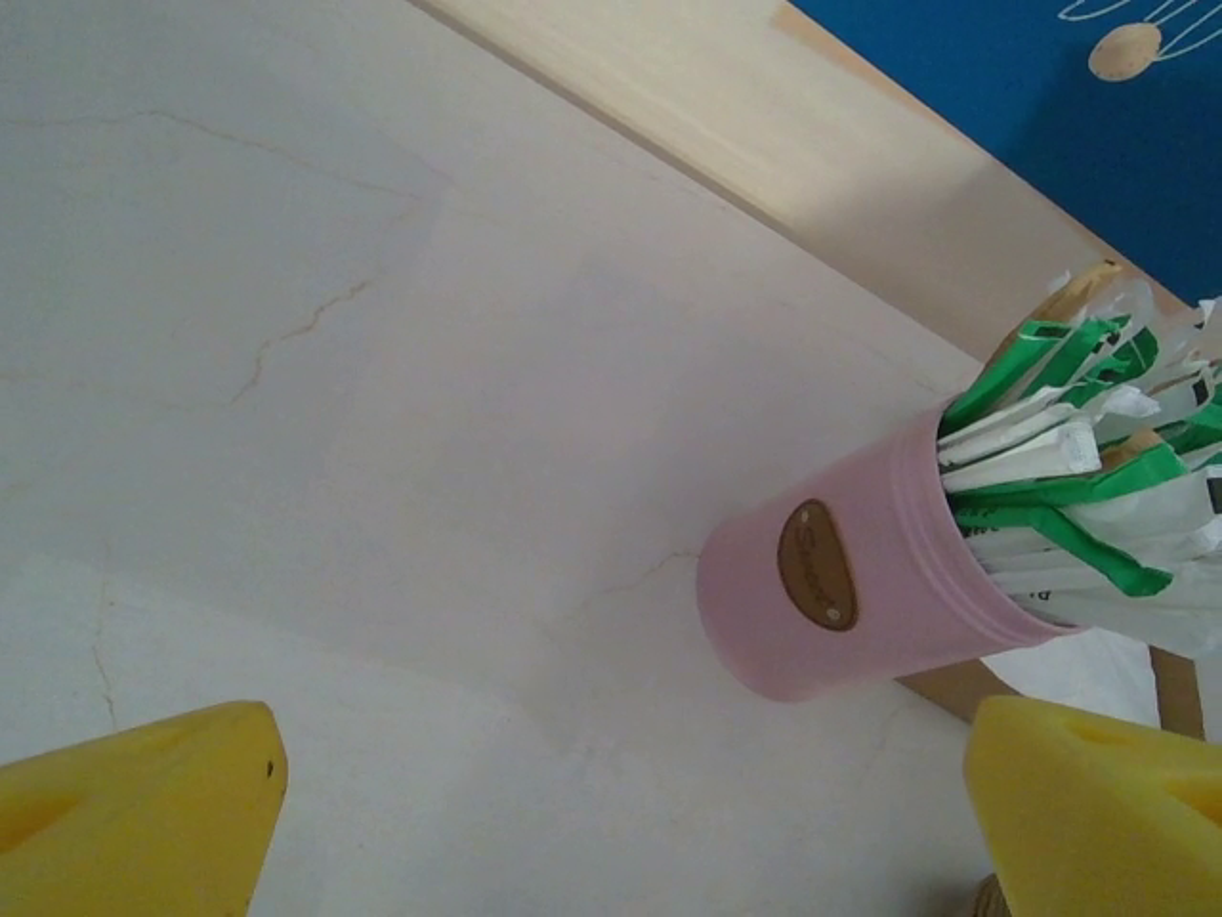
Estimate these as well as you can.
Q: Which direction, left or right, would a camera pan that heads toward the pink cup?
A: right
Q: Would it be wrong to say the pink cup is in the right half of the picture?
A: no
